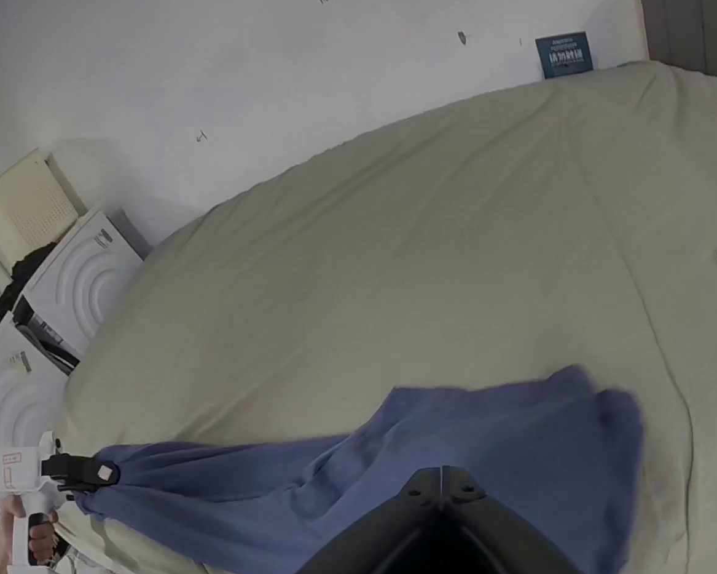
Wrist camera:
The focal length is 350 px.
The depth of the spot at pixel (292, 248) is 618 mm.
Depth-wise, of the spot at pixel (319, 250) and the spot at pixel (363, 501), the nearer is the spot at pixel (363, 501).
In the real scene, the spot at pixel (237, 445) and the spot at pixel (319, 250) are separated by 318 mm, point to point.
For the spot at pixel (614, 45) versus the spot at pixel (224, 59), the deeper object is the spot at pixel (224, 59).
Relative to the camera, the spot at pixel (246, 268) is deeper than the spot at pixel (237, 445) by 316 mm.
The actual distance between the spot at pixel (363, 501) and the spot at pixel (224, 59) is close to 1343 mm.
